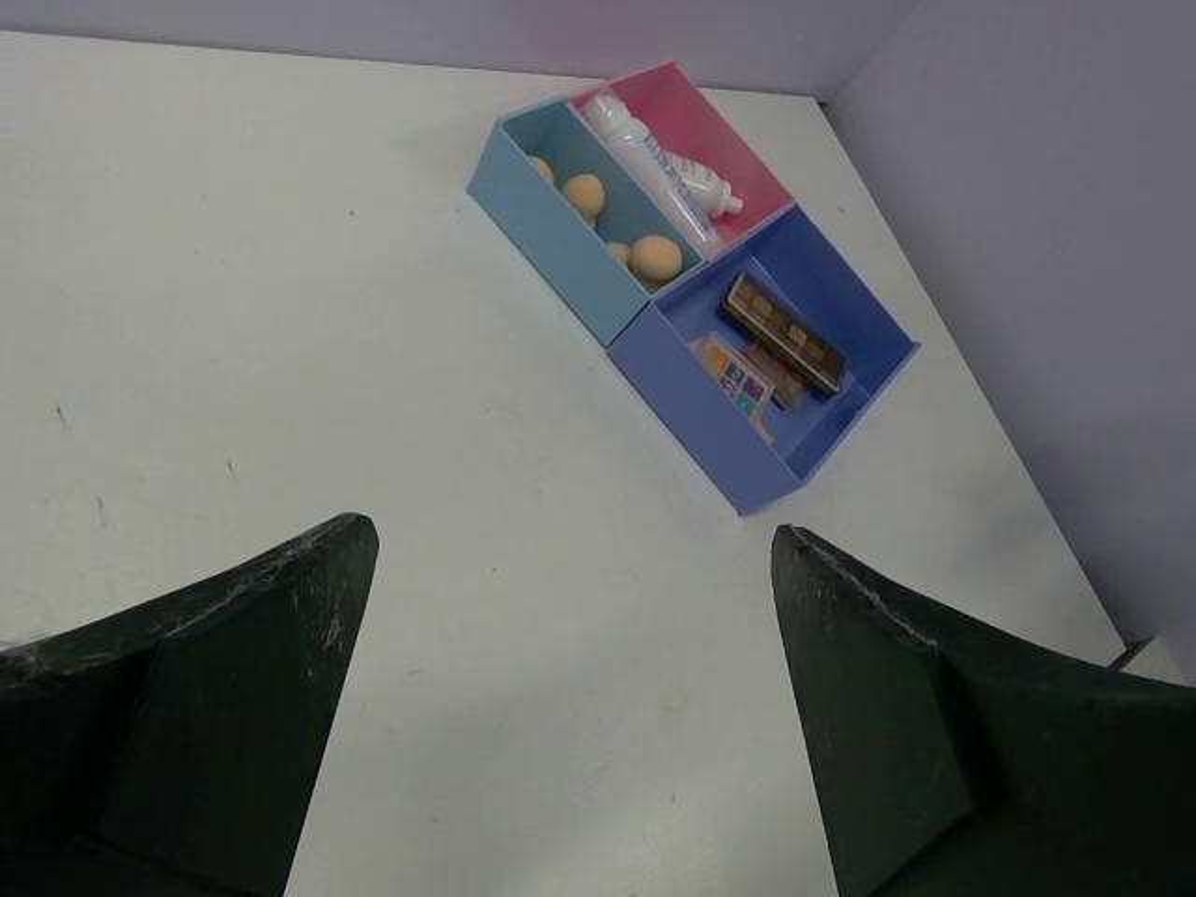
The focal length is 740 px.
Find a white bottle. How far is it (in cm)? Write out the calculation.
Pixel: (625, 135)
Opposite edges: (593, 97), (720, 247)
Size in the image = sqrt((720 - 593)**2 + (247 - 97)**2) = 197 px
Actual size ~ 15.3 cm
Depth = focal length * actual size / size in the image = 740 * 15.3 / 197 = 57.5 cm
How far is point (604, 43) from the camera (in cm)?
66.2
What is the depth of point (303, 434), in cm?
43.6
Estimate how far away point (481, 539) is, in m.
0.462
